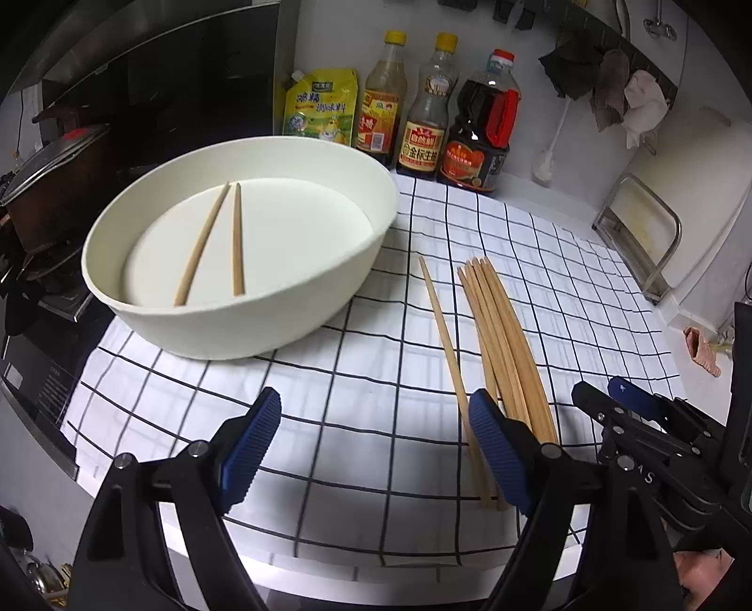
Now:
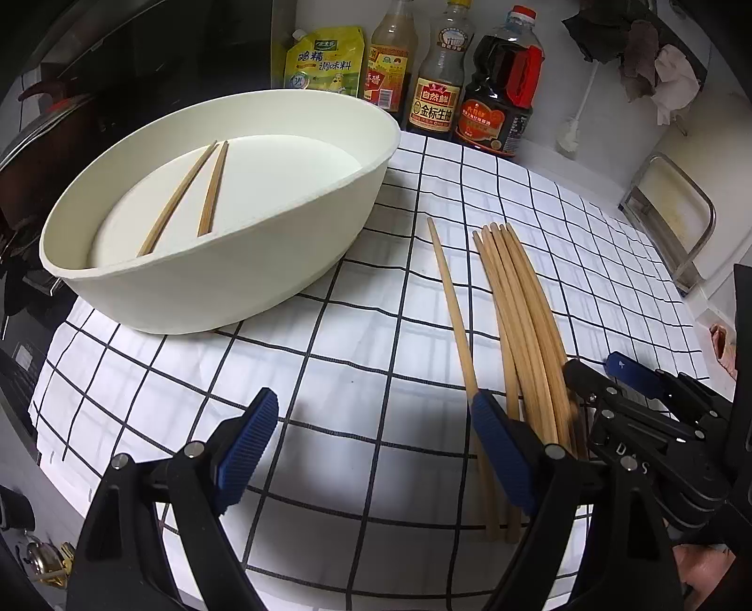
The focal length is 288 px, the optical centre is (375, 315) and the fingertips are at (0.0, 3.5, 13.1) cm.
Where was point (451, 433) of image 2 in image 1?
[447, 427]
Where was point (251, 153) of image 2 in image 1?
[264, 197]
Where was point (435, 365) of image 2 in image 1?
[432, 377]
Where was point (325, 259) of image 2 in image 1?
[345, 299]
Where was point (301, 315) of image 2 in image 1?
[325, 342]
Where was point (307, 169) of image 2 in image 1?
[318, 216]
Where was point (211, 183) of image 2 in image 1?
[234, 227]
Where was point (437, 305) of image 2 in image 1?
[430, 331]
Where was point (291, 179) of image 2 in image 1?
[304, 225]
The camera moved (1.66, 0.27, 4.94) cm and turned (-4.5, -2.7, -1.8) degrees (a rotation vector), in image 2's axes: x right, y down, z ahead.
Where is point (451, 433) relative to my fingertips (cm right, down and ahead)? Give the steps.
In image 1: (447, 427)
Lens distortion: small
With the camera's turn undone = (447, 427) rotated by (4.5, 2.7, 1.8) degrees = (456, 405)
Disparity in y = 405 − 433 = -28 px
Pixels from centre = 405 − 315 = 90 px
Depth = (focal length × move down − pixels from centre × move ahead) ÷ disparity = (288 × 0.27 − 90 × 4.94) ÷ (-28) = (77.76 − 444.6) ÷ (-28) = -366.84 ÷ (-28) = 13.1 cm
Right of the camera ≈ 3.8 cm
Down from the camera ≈ 5.8 cm
From the fingertips = (right, down, depth) − fingertips = (3.8, 5.8, 13.1) − (0.0, 3.5, 13.1) = (3.8, 2.3, 0.0) cm
Between the fingers? no
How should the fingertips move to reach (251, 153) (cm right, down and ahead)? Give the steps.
In image 1: (264, 197)
Lens distortion: too large to triangulate
Depth ≈ 24.6 cm
Right of the camera ≈ -13.0 cm
Down from the camera ≈ -17.0 cm
From the fingertips = (right, down, depth) − fingertips = (-13.0, -17.0, 24.6) − (0.0, 3.5, 13.1) = (-13.0, -20.5, 11.5) cm
Between the fingers? no
